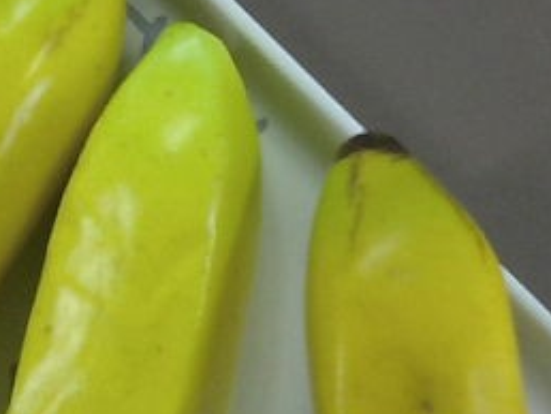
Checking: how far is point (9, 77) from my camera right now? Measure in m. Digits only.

0.170

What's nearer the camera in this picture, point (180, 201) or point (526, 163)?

point (180, 201)

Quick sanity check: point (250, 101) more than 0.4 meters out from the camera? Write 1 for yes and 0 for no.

0

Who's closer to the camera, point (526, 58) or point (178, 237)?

point (178, 237)

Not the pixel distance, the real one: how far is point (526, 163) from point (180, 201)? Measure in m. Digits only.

0.073

